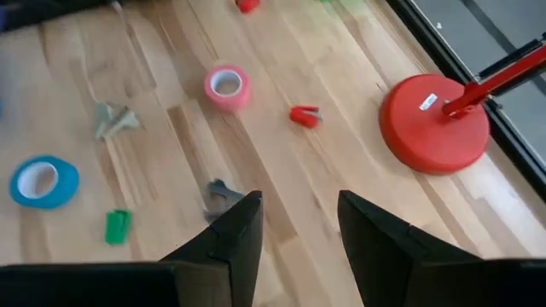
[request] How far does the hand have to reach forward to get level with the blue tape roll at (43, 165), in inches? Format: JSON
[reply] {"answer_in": 8.3}
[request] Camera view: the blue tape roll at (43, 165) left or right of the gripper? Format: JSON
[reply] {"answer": "left"}
